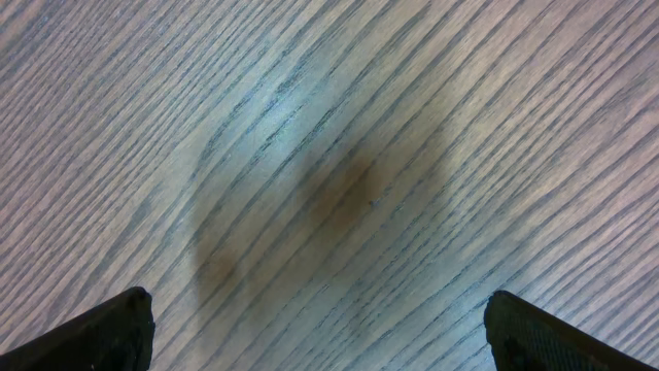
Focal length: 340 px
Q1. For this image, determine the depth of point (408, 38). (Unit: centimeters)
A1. ~14.0 centimeters

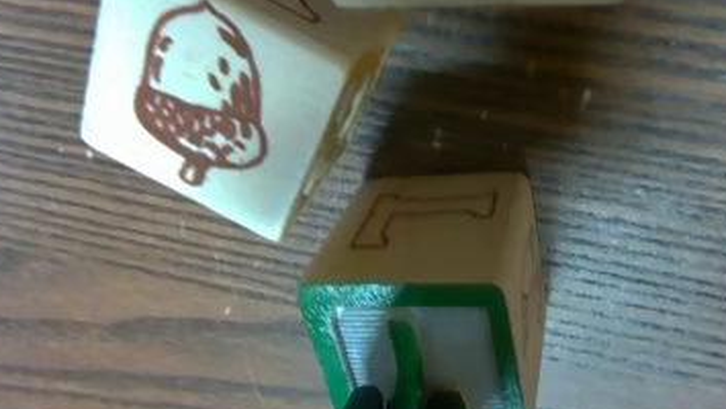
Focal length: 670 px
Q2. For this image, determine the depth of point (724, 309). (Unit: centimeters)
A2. ~10.8 centimeters

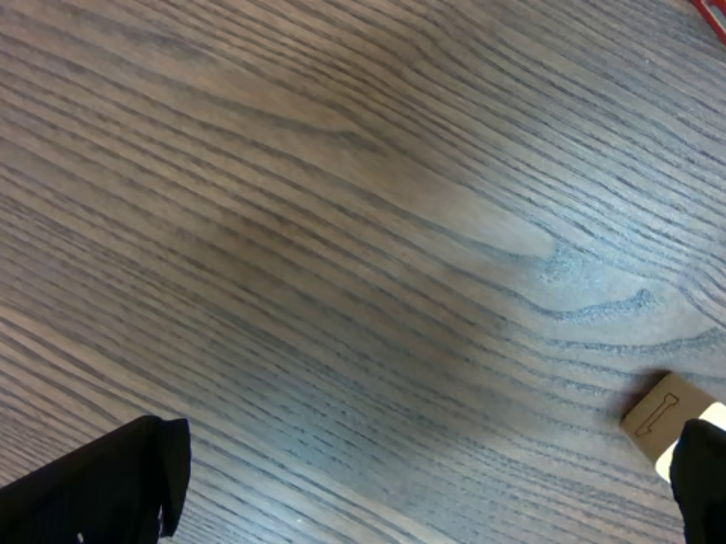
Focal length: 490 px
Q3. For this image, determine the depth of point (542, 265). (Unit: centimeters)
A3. ~16.9 centimeters

